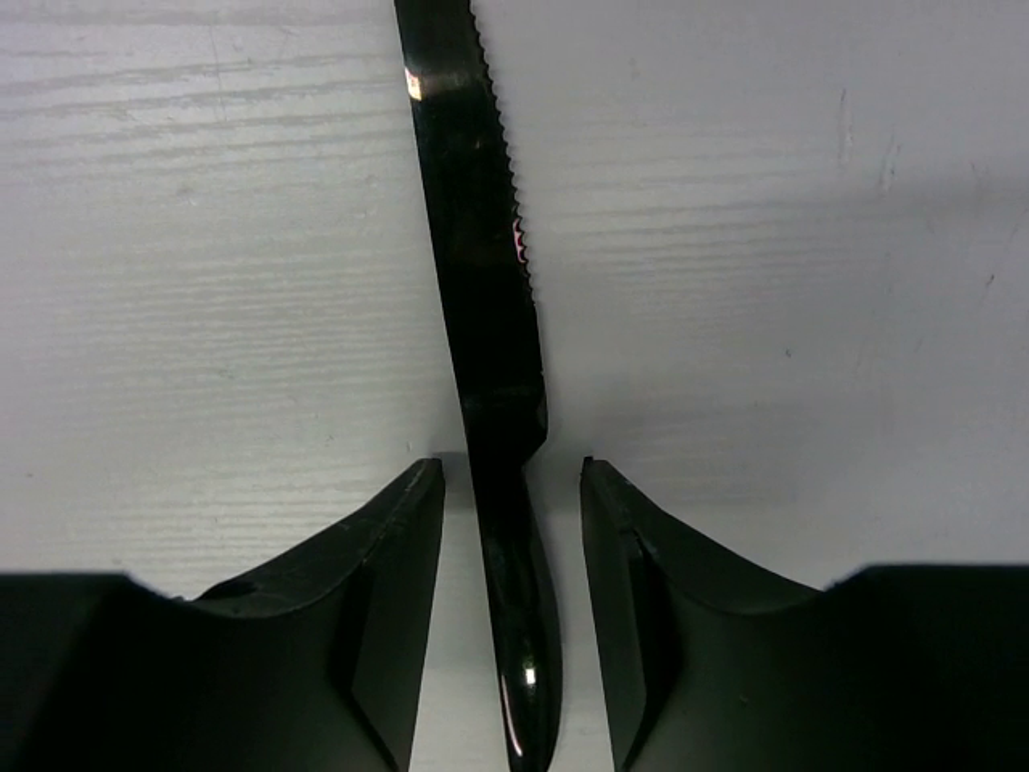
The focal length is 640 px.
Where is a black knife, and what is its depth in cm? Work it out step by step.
Pixel: (462, 148)
Edges: (459, 387), (541, 374)
Span in pixels = √((541 − 459)² + (387 − 374)²) = 83 px
True span ≈ 1.8 cm
Distance = focal length × true span / span in pixels = 640 × 1.8 / 83 = 13.9 cm
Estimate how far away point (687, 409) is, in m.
0.145
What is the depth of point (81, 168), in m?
0.129
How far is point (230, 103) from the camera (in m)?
0.126
